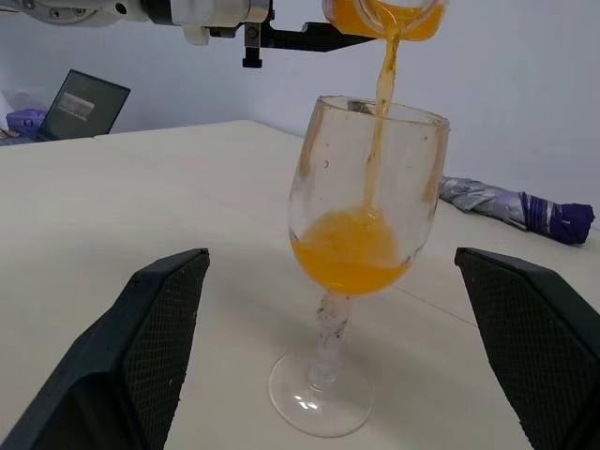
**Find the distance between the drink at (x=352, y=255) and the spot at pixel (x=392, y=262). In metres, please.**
around 0.02 m

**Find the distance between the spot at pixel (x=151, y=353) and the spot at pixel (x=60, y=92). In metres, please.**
around 1.31 m

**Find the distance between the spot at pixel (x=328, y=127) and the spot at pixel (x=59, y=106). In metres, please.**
around 1.21 m

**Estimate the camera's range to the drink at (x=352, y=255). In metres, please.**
around 0.17 m

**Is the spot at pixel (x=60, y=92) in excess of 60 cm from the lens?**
yes

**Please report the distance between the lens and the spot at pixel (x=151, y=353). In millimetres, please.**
around 66 mm

